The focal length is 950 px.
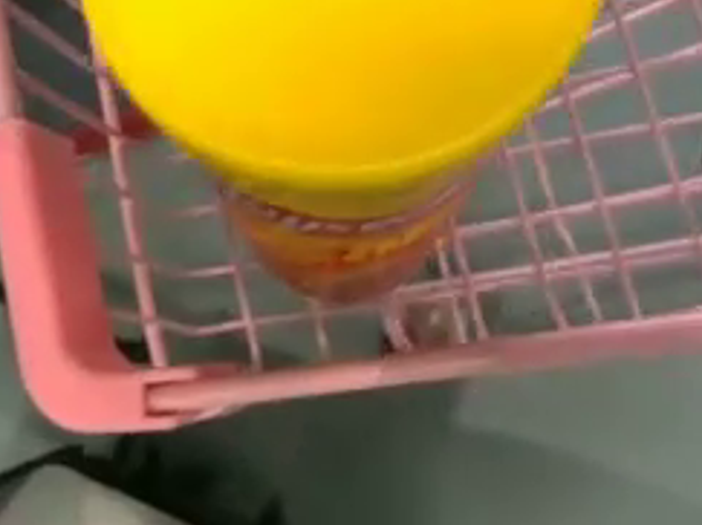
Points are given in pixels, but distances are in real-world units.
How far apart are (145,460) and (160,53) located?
0.770m

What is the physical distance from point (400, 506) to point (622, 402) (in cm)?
22.5

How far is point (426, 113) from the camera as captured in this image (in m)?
0.107

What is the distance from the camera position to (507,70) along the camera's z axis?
0.351ft

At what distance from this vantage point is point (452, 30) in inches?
4.05

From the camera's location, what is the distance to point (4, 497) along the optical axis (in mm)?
769

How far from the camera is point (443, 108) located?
0.107 metres

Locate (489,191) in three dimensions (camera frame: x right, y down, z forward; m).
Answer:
(0.124, -0.066, 0.881)

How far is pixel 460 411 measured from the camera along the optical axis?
2.993 ft

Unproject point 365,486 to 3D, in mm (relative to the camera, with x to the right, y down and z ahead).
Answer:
(10, 210, 928)

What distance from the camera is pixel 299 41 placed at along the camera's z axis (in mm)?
101

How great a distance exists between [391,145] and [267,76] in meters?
0.016

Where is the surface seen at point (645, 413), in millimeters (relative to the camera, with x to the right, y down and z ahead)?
(257, 132, 883)

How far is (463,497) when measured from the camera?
2.992ft

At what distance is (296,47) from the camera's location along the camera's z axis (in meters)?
0.102
